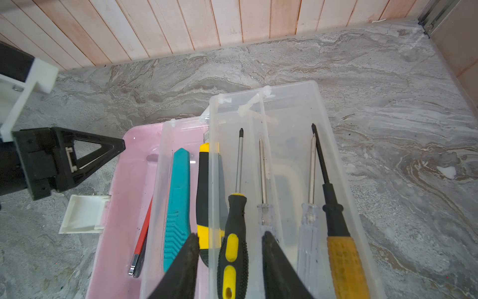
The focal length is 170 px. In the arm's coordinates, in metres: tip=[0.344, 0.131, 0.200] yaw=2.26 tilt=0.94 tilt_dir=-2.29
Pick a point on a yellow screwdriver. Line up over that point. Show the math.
Yellow screwdriver: at (233, 265)
Going straight down, the gripper lands at: (238, 239)
Offset right in the picture ≈ -0.004 m
Offset up in the picture ≈ -0.016 m
Picture right, in the arm's axes = (cos(yaw), sin(yaw)) = (cos(2.26), sin(2.26)) = (-0.636, 0.772)
Picture up, in the arm's axes = (-sin(yaw), cos(yaw)) = (-0.772, -0.636)
Move = offset right * picture right + offset up * picture up = -0.004 * (-0.636, 0.772) + (-0.016) * (-0.772, -0.636) = (0.015, 0.007) m
Target = tip + move = (0.344, 0.131) + (0.015, 0.007) = (0.359, 0.138) m
Length of the move = sqrt(0.015^2 + 0.007^2) = 0.017 m
Lined up to begin with (within 0.02 m)? 0.017 < 0.02, so yes
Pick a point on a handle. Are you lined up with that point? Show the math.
Handle: at (349, 278)
Going straight down, the gripper lands at: (238, 239)
Offset right in the picture ≈ 0.080 m
Offset up in the picture ≈ -0.023 m
Picture right, in the arm's axes = (cos(yaw), sin(yaw)) = (cos(2.26), sin(2.26)) = (-0.636, 0.772)
Picture up, in the arm's axes = (-sin(yaw), cos(yaw)) = (-0.772, -0.636)
Move = offset right * picture right + offset up * picture up = 0.080 * (-0.636, 0.772) + (-0.023) * (-0.772, -0.636) = (-0.033, 0.076) m
Target = tip + move = (0.344, 0.131) + (-0.033, 0.076) = (0.311, 0.207) m
Length of the move = sqrt((-0.033)^2 + 0.076^2) = 0.083 m
Lined up (within 0.02 m)? 0.083 >= 0.02, so no
